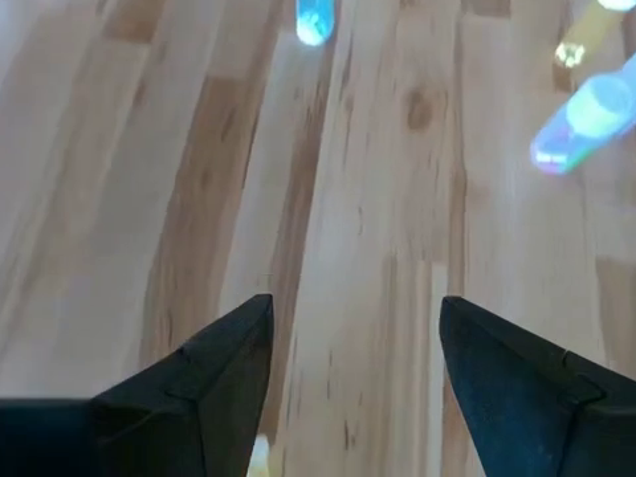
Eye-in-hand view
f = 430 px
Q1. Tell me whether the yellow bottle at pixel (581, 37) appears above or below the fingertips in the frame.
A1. above

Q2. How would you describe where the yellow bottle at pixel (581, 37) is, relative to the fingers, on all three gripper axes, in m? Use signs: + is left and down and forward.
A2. [-0.168, -0.089, +0.233]

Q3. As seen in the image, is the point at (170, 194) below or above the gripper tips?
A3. above

